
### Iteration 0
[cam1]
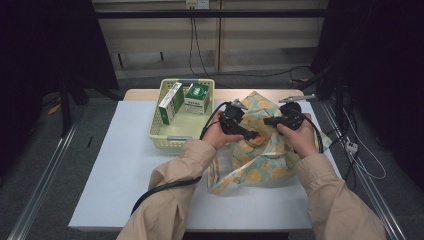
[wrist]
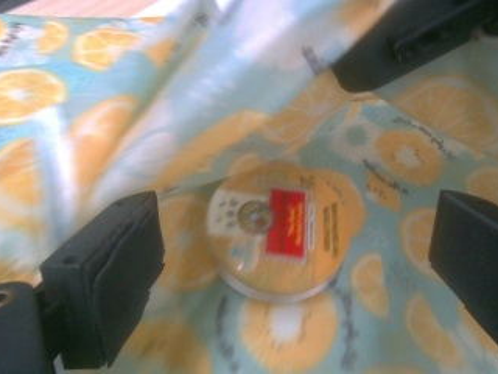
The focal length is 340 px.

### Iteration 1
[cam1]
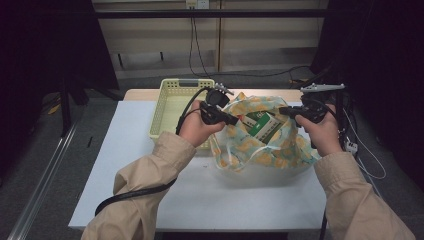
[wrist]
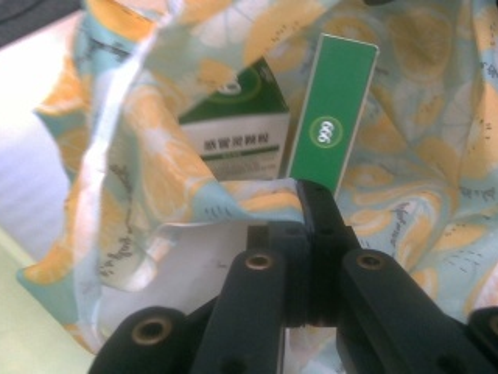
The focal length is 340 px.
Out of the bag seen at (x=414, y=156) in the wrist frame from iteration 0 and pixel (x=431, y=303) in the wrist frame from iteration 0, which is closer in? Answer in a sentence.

Pixel (x=431, y=303) in the wrist frame from iteration 0 is closer.

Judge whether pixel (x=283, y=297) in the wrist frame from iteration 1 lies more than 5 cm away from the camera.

yes

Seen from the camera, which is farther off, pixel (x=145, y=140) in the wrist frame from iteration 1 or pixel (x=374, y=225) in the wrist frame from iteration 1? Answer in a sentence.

I think pixel (x=374, y=225) in the wrist frame from iteration 1.

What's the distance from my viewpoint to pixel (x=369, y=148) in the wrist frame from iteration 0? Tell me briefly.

About 22 cm.

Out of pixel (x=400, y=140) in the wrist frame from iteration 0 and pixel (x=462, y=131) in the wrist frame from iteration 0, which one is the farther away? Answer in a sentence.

Pixel (x=400, y=140) in the wrist frame from iteration 0 lies farther out.

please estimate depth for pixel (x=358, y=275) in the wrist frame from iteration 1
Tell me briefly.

Maybe 7 cm.

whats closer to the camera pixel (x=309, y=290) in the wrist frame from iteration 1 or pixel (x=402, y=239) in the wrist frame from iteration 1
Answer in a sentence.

Pixel (x=309, y=290) in the wrist frame from iteration 1 is nearer the lens.

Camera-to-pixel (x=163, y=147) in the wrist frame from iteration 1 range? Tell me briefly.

Somewhere near 10 cm.

